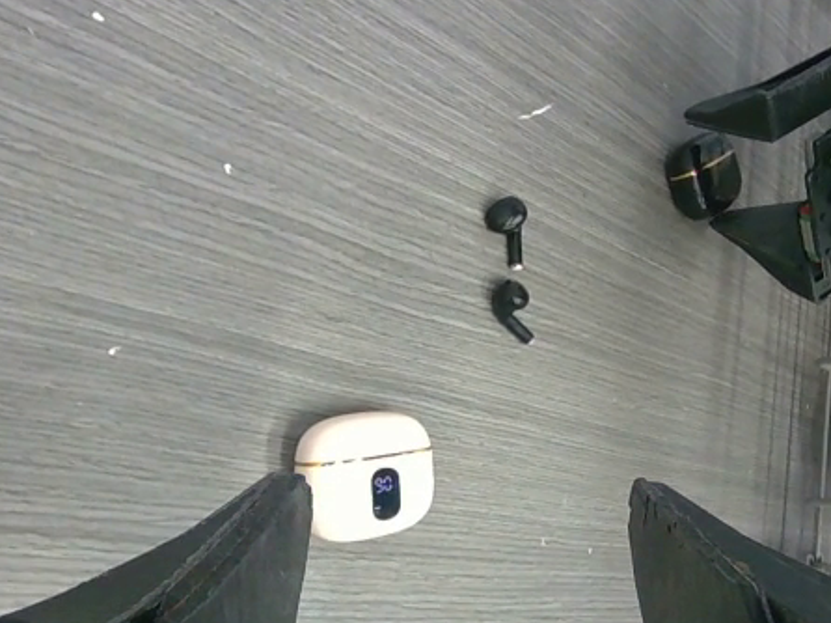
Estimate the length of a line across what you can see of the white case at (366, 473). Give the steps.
Physical span ~ 4.4 cm
Edge pixels: (352, 415), (382, 537)
Span in the image = sqrt((382 - 352)**2 + (537 - 415)**2) = 126 px
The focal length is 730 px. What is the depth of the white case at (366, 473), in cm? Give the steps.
Depth = focal length * physical span / span in the image = 730 * 4.4 / 126 = 25.5 cm
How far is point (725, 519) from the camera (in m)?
0.45
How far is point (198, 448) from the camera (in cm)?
23.9
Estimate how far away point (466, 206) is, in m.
0.32
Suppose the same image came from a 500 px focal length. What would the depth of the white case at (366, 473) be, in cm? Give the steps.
Depth = focal length * physical span / span in the image = 500 * 4.4 / 126 = 17.5 cm
